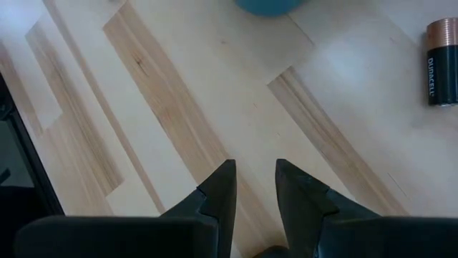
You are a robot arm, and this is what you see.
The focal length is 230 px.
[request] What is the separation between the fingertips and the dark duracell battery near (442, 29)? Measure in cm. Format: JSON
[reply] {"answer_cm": 13.5}
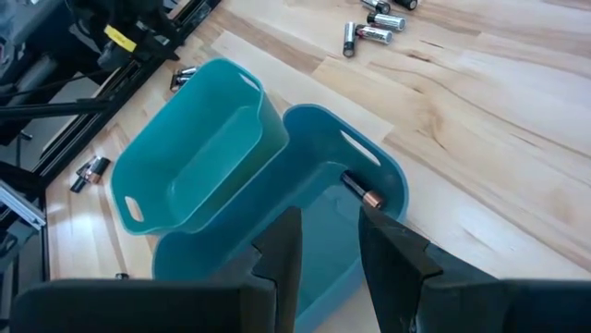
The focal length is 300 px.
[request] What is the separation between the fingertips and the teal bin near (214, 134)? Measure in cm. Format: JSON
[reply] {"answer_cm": 34.5}
